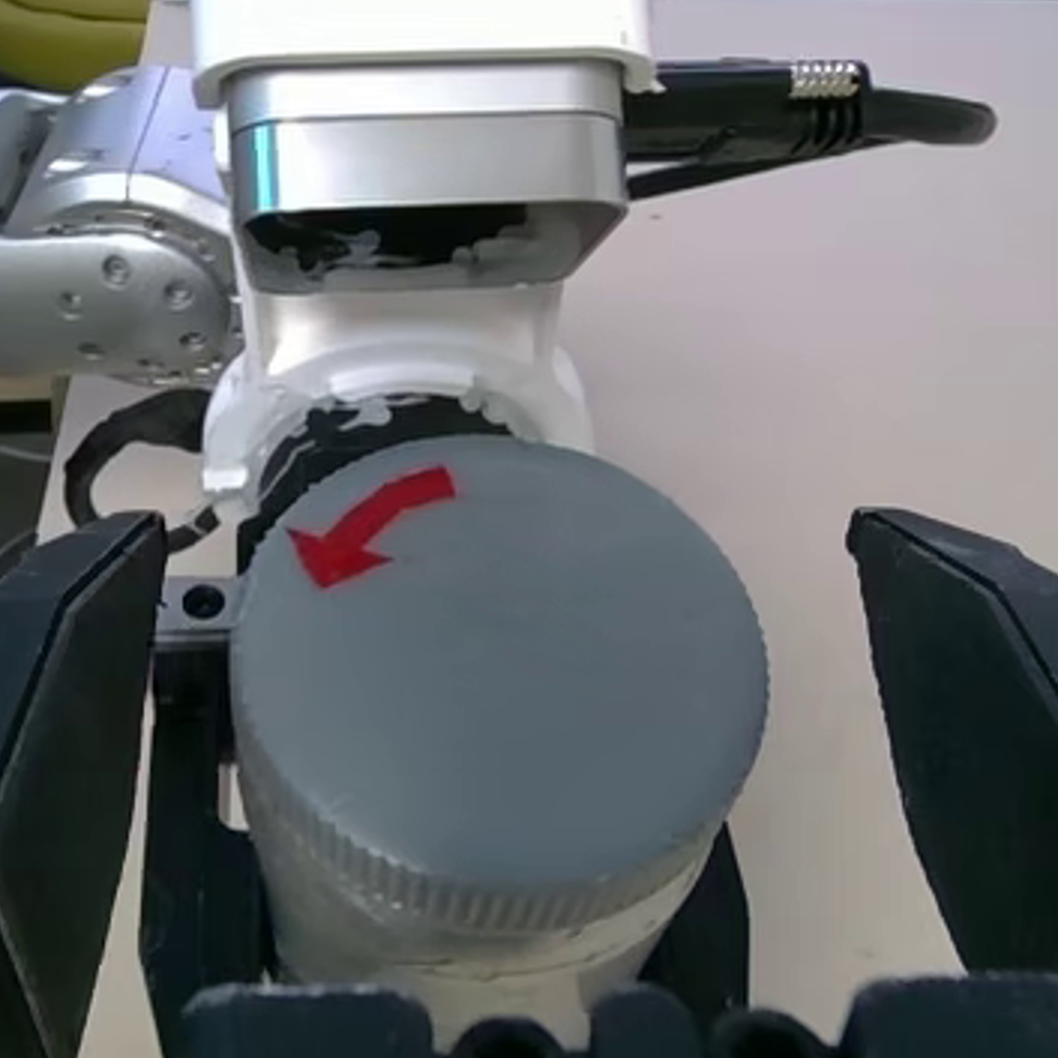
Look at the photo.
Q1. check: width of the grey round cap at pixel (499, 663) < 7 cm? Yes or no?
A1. Yes

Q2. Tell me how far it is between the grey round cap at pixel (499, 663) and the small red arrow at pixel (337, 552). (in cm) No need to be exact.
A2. About 2 cm

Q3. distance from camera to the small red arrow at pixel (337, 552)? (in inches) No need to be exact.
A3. About 5 in

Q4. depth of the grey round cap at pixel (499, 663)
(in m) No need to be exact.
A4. About 0.11 m

